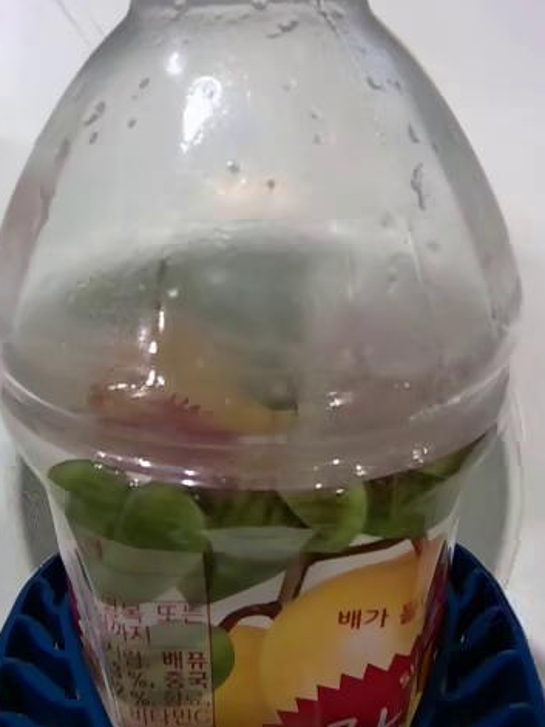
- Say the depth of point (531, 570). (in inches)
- 17.9 in
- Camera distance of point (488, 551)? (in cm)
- 45.7 cm
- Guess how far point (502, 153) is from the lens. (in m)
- 0.560 m
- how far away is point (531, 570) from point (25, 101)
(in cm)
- 59.7 cm
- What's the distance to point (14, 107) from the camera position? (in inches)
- 22.0 in
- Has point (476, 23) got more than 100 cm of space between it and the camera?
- no
